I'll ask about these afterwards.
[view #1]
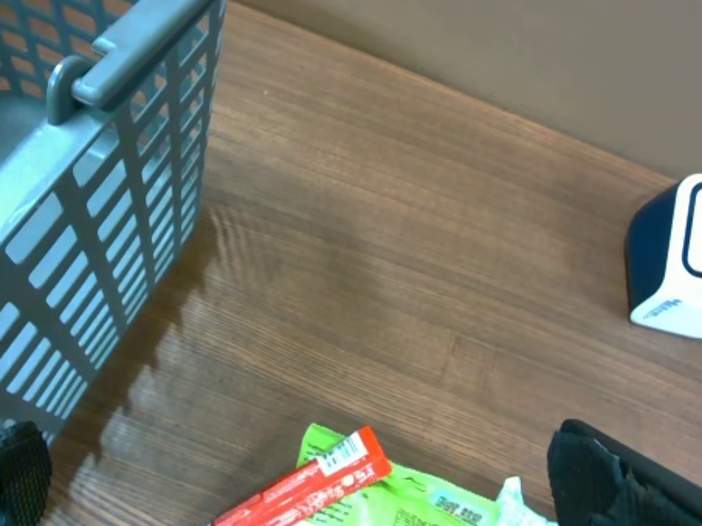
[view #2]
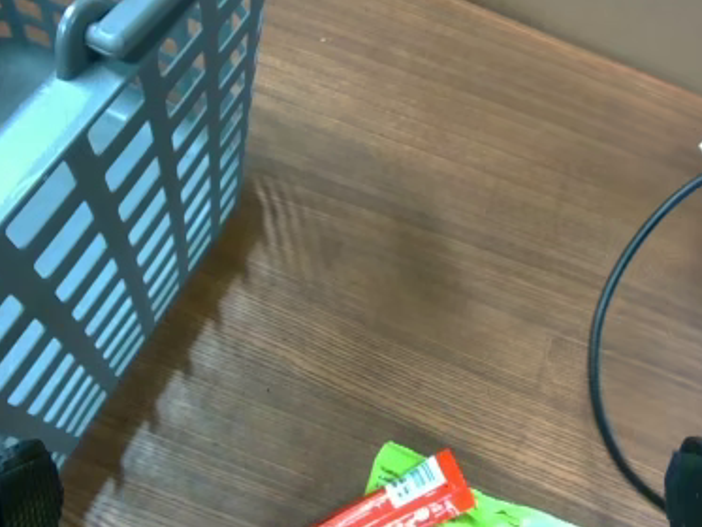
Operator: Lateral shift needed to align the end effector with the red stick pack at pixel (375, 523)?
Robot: Right: 0.5 centimetres.
